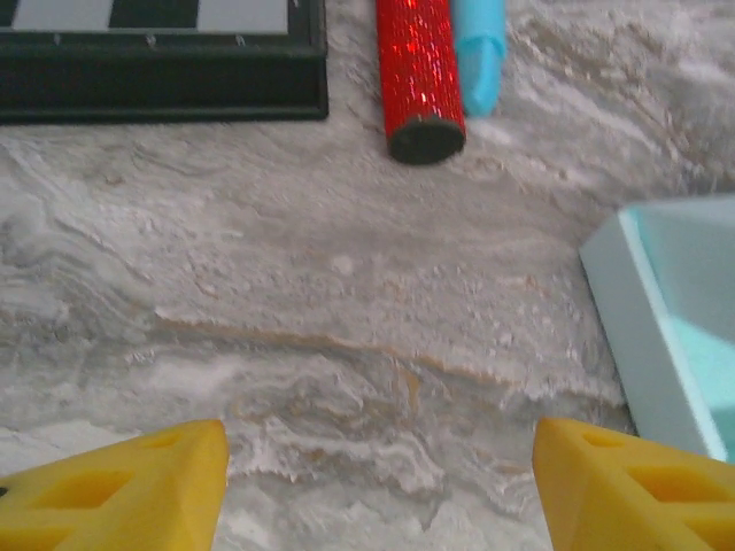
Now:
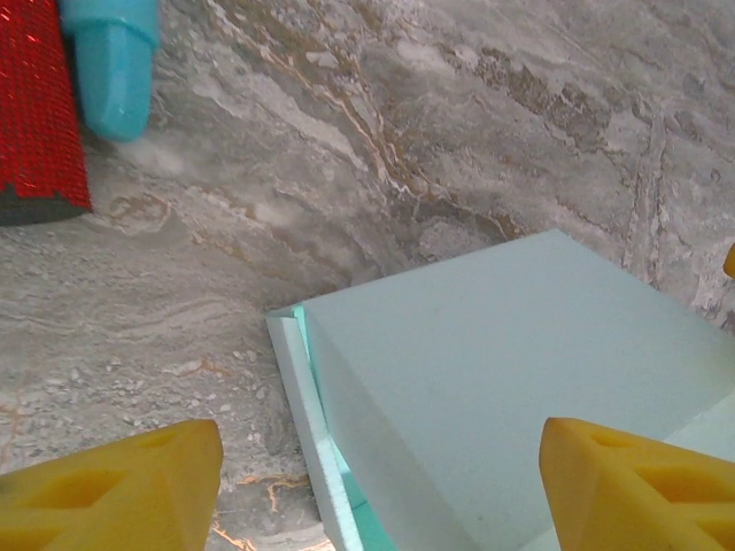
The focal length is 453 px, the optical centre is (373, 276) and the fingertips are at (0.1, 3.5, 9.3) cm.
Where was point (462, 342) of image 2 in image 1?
out of view
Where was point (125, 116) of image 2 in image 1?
[488, 94]
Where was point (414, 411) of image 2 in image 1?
out of view
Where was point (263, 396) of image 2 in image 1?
[579, 319]
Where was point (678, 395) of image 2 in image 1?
out of view
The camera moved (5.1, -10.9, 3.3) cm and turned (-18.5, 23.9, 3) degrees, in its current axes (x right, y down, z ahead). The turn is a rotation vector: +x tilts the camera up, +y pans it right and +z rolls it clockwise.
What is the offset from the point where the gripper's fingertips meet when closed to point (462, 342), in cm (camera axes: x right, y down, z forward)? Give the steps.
Match in image 1: out of view, so can't triangulate
Depth by eye ≈ 15.8 cm
Right of the camera = (x - centre x) × depth / focal length = (462 - 373) × 15.8 / 453 = 3.1 cm
Down from the camera = (y - centre y) × depth / focal length = (342 - 276) × 15.8 / 453 = 2.3 cm
Offset = (right, down, depth) - fingertips = (3.1, 2.3, 15.8) - (0.1, 3.5, 9.3) = (3.0, -1.2, 6.5) cm
Between the fingers? no
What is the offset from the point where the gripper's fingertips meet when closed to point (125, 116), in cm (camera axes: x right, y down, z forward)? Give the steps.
Match in image 1: (488, 94)
Lens distortion: small
Corrected for the turn = (488, 94) rotated by (18.5, -23.9, -3) degrees = (282, -108)
Disparity in y = -108 - 116 = -224 px
Pixels from centre = -108 - 276 = -384 px
Depth = (focal length × move down - pixels from centre × move ahead) / disparity = (453 × (-10.9) - (-384) × 3.3) / (-224) = (-4937.7 - (-1267.2)) / (-224) = -3670.5 / (-224) = 16.4 cm
Right of the camera ≈ -9.1 cm
Down from the camera ≈ -5.9 cm
Offset = (right, down, depth) - fingertips = (-9.1, -5.9, 16.4) - (0.1, 3.5, 9.3) = (-9.2, -9.4, 7.1) cm
Between the fingers? no
